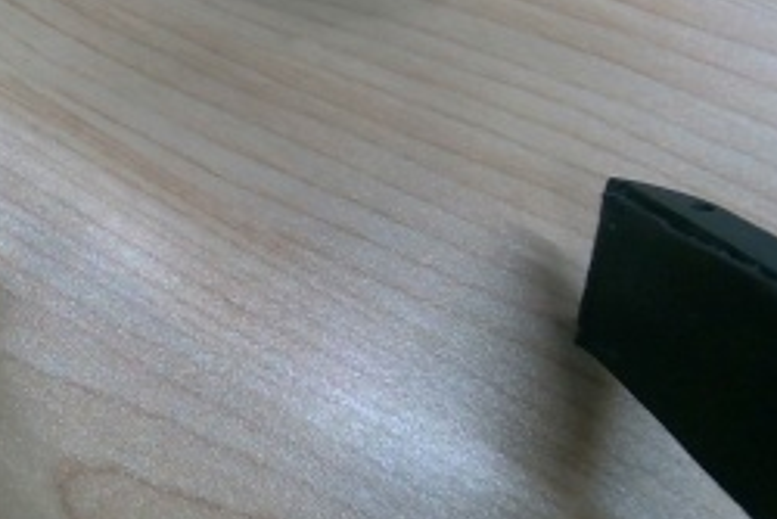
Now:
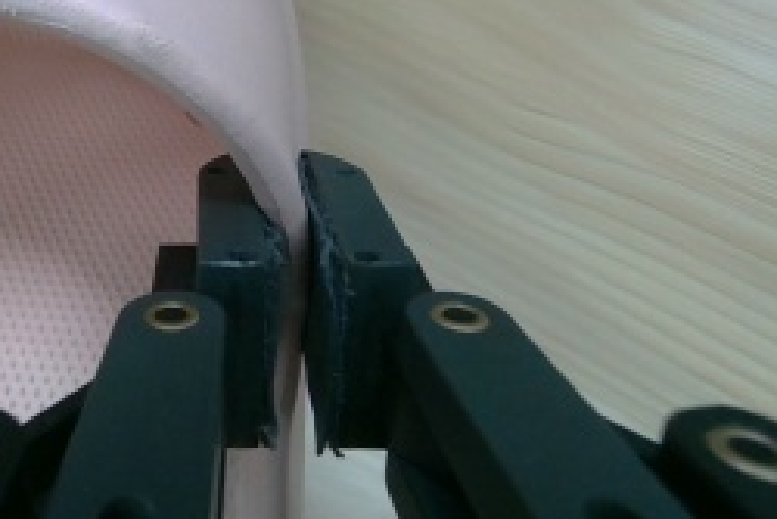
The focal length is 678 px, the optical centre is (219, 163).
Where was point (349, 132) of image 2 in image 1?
out of view
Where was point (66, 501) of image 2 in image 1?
on the gripper
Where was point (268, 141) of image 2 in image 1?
moved
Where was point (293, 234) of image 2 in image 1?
moved
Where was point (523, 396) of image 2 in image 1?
on the gripper
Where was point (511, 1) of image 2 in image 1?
out of view
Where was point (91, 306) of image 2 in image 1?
out of view
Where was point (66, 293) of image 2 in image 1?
out of view
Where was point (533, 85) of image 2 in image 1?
out of view
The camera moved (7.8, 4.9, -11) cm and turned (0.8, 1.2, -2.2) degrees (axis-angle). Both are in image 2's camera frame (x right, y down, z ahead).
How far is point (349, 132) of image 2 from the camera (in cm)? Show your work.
Match in image 1: out of view, so can't triangulate
Depth ≈ 20.3 cm
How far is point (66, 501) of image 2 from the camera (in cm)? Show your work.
Match in image 1: it moves with the camera, so can't triangulate
Depth ≈ 4.9 cm
